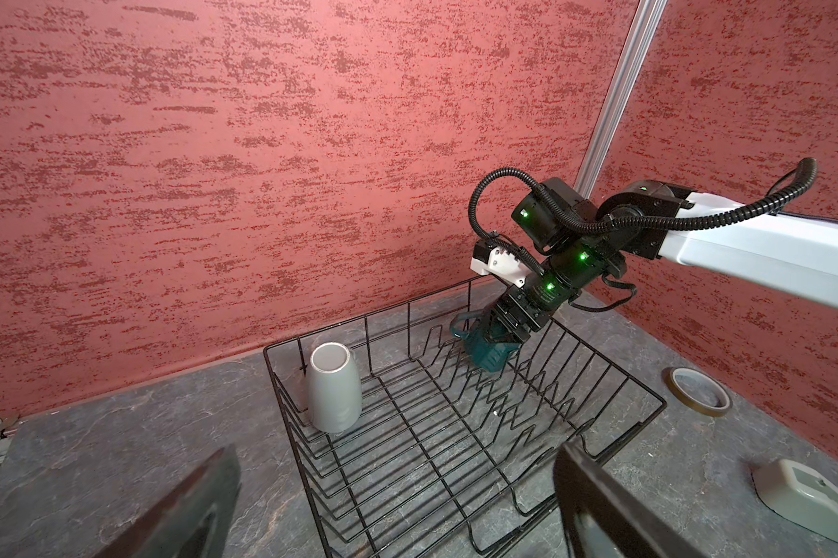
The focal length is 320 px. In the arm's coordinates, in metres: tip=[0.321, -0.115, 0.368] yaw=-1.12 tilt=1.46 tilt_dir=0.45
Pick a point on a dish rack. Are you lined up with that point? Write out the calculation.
Dish rack: pixel (432, 484)
Going straight down, the gripper lands: below the image
Error right in the image ~ 0.072 m
Error up in the image ~ 0.166 m
Image right, in the arm's axes = (cos(yaw), sin(yaw)) = (cos(-1.12), sin(-1.12)) = (0.436, -0.900)
Image up, in the arm's axes = (-sin(yaw), cos(yaw)) = (0.900, 0.436)
Move = error right * image right + error up * image up = 0.072 * (0.436, -0.900) + 0.166 * (0.900, 0.436) = (0.181, 0.008) m
New position = tip + move = (0.321, -0.115) + (0.181, 0.008) = (0.502, -0.107) m
Distance to move = sqrt(0.181**2 + 0.008**2) = 0.181 m
Lined up (within 0.02 m)? 0.181 >= 0.02, so no
